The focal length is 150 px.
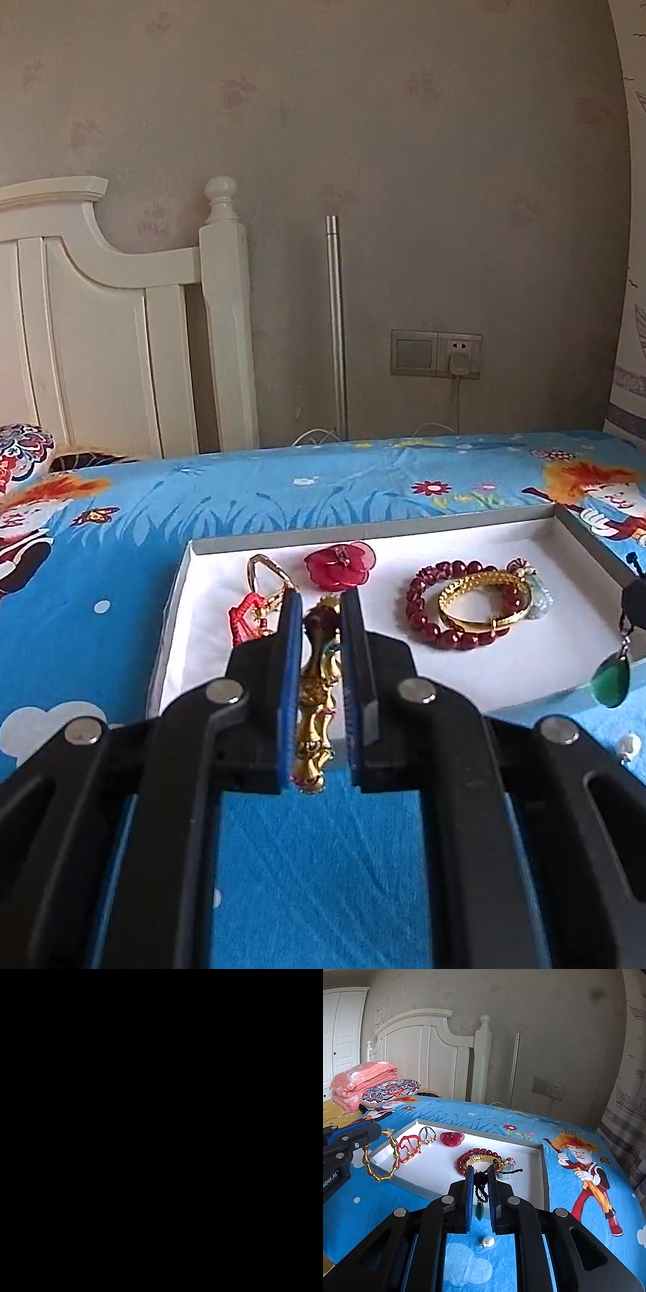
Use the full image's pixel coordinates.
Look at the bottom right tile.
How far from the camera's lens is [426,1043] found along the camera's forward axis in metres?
0.880

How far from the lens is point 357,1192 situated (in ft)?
0.551

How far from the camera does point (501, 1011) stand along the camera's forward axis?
0.656 metres

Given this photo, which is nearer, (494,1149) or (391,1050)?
(494,1149)

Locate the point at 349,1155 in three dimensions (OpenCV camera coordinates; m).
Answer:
(-0.105, 0.019, 0.083)

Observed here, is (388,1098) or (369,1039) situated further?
(369,1039)

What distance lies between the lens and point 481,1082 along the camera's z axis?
2.705 feet

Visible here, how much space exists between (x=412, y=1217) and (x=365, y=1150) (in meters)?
0.116

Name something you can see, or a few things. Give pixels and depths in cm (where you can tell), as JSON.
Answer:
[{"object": "gold link bracelet", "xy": [379, 1165]}, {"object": "white tray", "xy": [434, 1167], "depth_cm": 24.8}, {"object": "black cord", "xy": [481, 1190]}, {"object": "red knotted cord", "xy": [409, 1149]}, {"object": "bed", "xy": [528, 1123], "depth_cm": 45.7}, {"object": "stacked red bead bracelet", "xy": [461, 1163]}]

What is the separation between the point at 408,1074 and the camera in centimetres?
105.7

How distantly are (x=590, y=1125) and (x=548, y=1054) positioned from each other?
44.4 cm

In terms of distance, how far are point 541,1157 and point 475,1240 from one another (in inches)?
7.57

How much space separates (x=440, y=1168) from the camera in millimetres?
249

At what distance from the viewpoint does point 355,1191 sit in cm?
16.8

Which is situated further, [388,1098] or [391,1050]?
[391,1050]

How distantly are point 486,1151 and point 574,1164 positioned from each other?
0.202 metres

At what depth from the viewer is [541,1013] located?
0.582m

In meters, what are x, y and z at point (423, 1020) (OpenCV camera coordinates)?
(-0.420, -0.773, 0.805)
